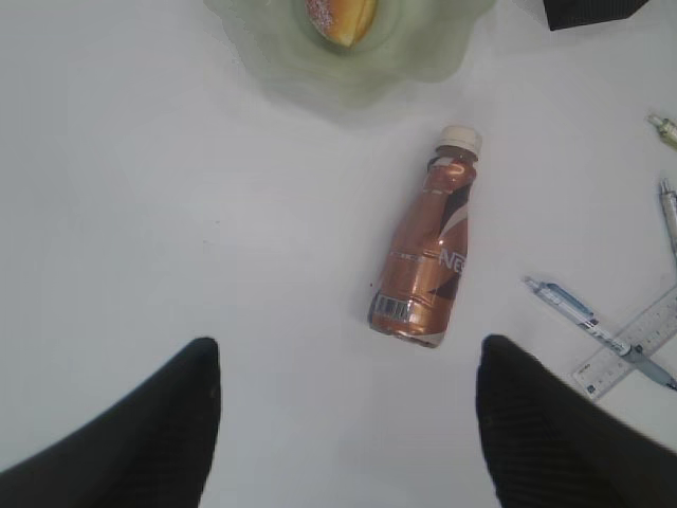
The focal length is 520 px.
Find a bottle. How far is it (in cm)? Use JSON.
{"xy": [413, 302], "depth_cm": 36.0}
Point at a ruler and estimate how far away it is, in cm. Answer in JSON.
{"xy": [652, 328], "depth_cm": 41.4}
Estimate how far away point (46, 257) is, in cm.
41.1
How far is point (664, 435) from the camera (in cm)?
41.3
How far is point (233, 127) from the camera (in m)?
0.42
